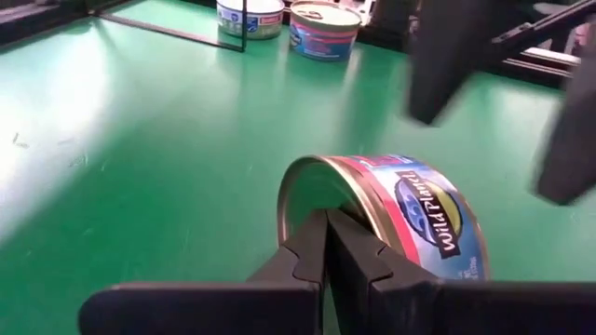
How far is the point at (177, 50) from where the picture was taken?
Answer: 32.6 cm
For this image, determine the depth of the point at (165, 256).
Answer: 15.0 cm
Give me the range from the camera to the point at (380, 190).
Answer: 9.3 cm
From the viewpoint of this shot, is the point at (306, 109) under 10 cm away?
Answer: No
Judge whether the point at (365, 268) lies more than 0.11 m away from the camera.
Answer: No
